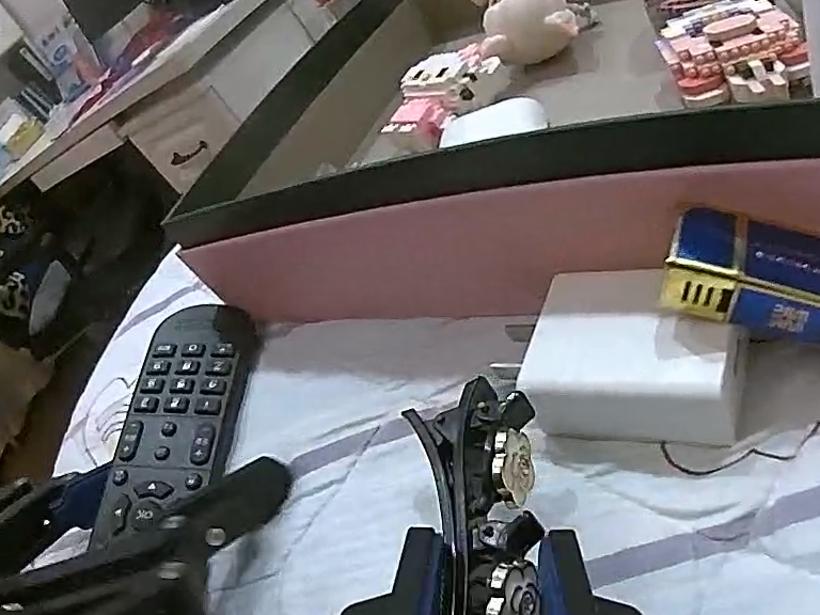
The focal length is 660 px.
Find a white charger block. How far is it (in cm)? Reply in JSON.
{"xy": [614, 364], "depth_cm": 14.6}
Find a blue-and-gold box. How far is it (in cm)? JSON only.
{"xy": [779, 283], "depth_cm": 12.4}
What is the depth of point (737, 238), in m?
0.129
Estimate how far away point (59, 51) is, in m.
1.637
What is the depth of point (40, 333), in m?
1.421
